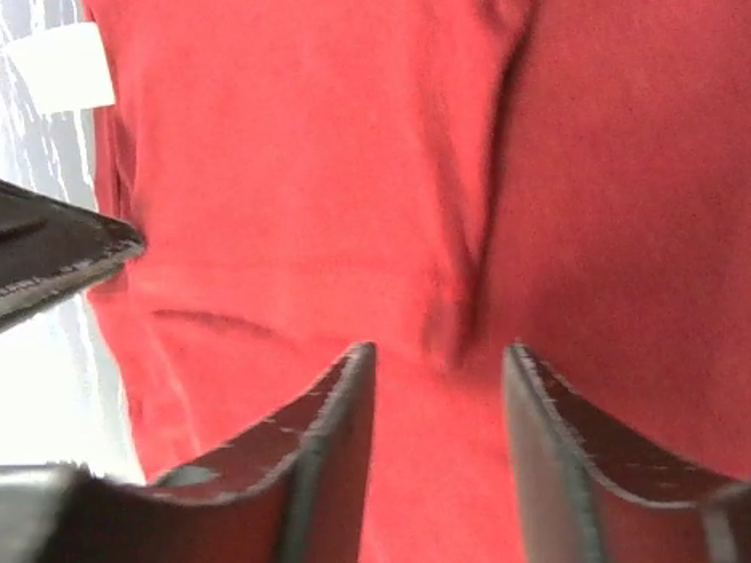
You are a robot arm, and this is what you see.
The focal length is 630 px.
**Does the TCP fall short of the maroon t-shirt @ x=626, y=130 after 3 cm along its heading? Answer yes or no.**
no

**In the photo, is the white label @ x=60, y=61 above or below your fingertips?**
above

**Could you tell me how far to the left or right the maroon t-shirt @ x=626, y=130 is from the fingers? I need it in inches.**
right: 1.4 in

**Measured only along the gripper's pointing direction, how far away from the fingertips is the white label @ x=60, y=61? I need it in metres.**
approximately 0.154 m

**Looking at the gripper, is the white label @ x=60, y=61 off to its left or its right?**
left

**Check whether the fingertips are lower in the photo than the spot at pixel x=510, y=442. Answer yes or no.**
no

